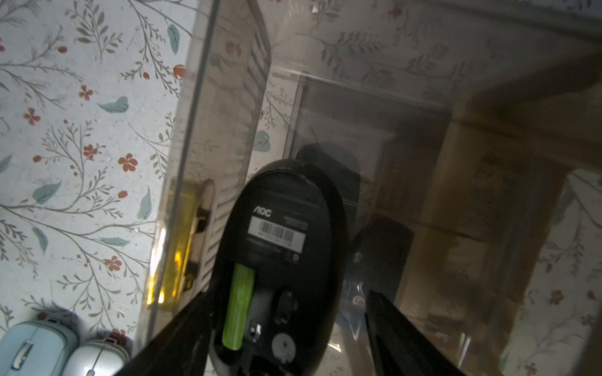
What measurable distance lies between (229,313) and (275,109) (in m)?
0.156

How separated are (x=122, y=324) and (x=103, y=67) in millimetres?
234

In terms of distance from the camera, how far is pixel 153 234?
20.5 centimetres

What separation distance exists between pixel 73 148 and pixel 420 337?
288 millimetres

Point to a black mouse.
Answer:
(280, 208)

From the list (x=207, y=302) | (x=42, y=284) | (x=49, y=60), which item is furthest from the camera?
(x=42, y=284)

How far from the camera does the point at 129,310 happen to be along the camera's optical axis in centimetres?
21.4

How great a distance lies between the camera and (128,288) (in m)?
0.211

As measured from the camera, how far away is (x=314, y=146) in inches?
7.86

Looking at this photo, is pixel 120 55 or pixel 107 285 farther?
pixel 107 285

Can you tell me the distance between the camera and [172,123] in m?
0.196

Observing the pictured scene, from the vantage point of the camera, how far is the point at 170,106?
0.636 ft

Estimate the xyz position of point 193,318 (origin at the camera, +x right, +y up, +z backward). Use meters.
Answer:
(-0.036, -0.045, -0.076)

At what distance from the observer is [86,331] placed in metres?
0.215

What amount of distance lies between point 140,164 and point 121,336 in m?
0.167

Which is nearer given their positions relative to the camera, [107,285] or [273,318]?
[273,318]

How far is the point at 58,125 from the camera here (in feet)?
0.636

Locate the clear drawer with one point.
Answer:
(195,130)

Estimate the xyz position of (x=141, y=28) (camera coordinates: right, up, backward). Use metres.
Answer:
(-0.134, 0.130, -0.187)
